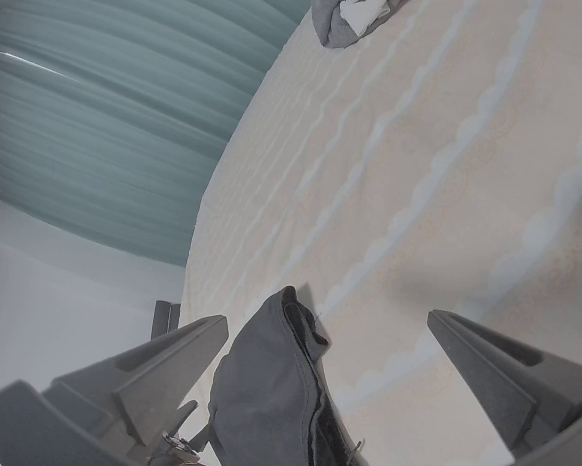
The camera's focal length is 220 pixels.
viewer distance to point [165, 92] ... 49 in
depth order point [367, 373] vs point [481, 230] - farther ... Point [367, 373]
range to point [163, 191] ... 71 in
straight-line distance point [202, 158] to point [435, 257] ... 72 in
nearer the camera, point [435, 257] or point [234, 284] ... Point [435, 257]
